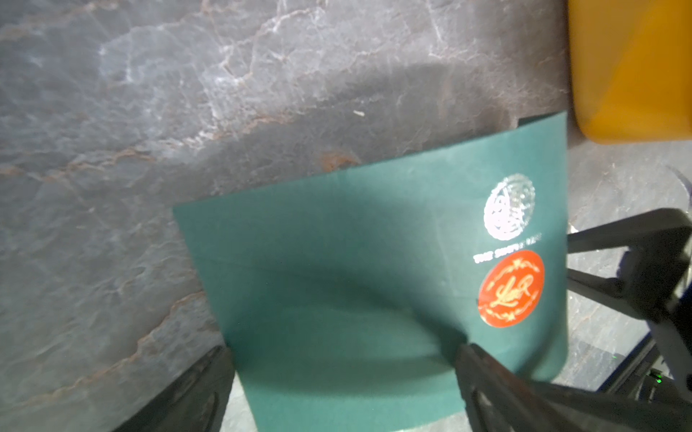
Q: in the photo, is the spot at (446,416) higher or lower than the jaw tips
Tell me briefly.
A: In the photo, the spot at (446,416) appears lower than the jaw tips.
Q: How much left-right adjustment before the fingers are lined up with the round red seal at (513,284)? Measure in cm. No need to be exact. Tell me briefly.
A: My estimate is 7 cm right.
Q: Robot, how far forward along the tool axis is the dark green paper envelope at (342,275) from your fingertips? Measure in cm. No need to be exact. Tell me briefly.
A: Estimated 1 cm.
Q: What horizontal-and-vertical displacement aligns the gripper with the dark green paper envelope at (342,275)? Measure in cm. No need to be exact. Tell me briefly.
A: Correction is 0 cm left and 3 cm up.
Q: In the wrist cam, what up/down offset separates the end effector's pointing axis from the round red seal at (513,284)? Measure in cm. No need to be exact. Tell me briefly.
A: A correction of 2 cm up.
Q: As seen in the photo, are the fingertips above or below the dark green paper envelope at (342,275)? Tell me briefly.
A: The fingertips appear below the dark green paper envelope at (342,275) in the photo.
